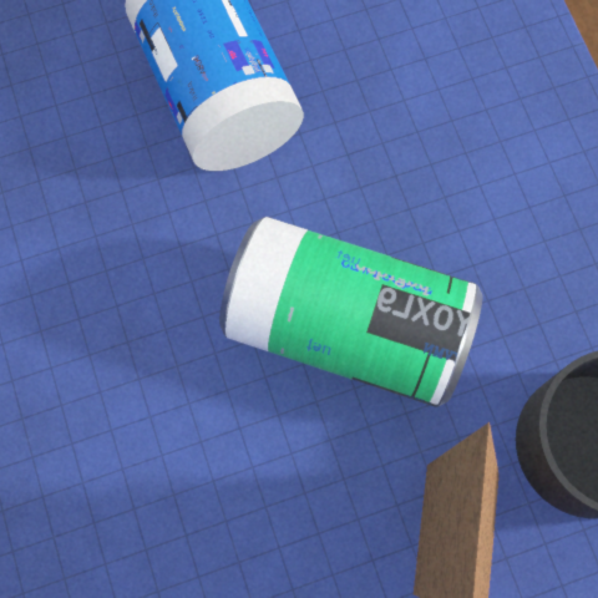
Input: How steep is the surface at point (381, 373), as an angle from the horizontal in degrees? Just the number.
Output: 63
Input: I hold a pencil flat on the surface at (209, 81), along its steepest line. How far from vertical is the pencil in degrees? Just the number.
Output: 72
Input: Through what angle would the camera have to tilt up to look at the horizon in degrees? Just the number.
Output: 74
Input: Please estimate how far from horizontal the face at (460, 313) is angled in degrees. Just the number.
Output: 13
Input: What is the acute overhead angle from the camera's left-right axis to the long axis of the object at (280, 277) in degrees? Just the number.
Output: 19
